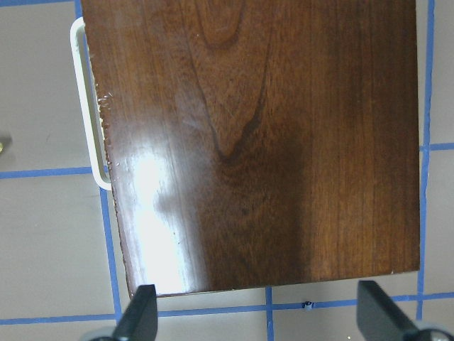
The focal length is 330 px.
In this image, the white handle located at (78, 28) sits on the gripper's left.
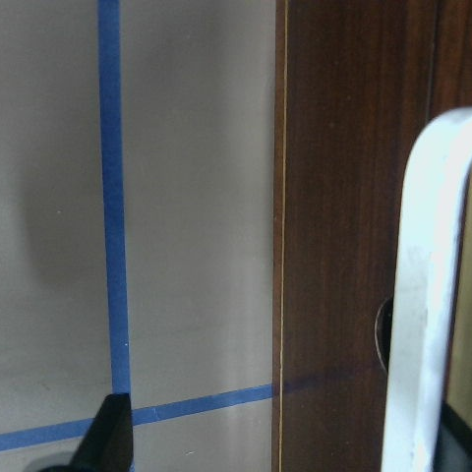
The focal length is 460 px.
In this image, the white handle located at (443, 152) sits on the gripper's right.
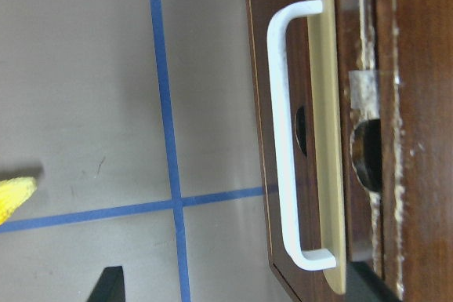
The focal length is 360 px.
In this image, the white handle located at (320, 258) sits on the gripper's right.
